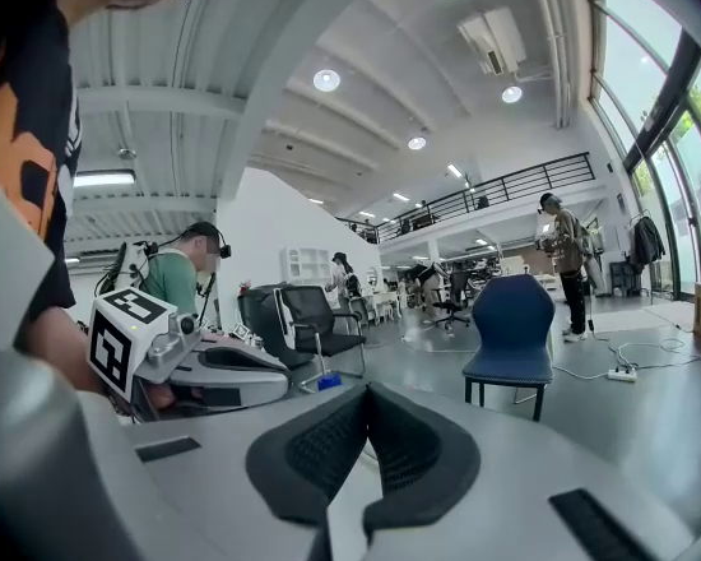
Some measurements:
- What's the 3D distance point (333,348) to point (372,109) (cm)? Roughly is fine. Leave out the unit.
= 631
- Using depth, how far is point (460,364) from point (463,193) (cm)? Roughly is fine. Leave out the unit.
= 569
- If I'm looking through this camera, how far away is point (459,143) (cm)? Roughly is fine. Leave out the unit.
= 479
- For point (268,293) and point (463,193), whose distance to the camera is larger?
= point (463,193)
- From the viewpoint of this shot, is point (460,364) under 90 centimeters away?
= no
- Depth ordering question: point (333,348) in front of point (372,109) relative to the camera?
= yes
